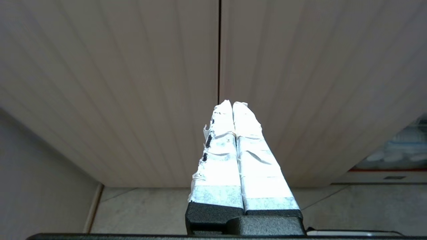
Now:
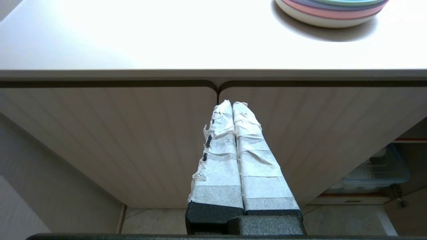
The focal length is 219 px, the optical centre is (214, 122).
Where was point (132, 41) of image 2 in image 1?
out of view
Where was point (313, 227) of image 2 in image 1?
[341, 212]
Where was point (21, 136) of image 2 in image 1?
out of view
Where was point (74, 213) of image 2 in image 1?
[9, 181]
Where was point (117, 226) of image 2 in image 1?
[90, 209]
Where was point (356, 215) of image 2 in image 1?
[395, 197]
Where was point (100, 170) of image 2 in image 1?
[40, 112]
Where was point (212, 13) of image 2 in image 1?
out of view
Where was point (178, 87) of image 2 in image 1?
out of view
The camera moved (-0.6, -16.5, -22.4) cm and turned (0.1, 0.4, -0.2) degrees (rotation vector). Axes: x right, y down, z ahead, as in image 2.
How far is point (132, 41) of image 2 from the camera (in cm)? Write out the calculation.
In image 1: out of view, so can't triangulate
Estimated depth ≈ 35.2 cm
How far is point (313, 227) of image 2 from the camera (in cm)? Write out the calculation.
In image 1: (341, 212)
Lens distortion: small
Corrected for the turn = (341, 212) rotated by (-0.1, -0.4, 0.2) degrees = (339, 213)
Disparity in x = 339 - 313 = 26 px
Pixels from centre = 339 - 214 = 125 px
Depth = (focal length × move right - pixels from centre × move ahead) / disparity = (219 × (-0.6) - 125 × (-22.4)) / 26 = (-131.4 - (-2800)) / 26 = 2668.6 / 26 = 102.6 cm
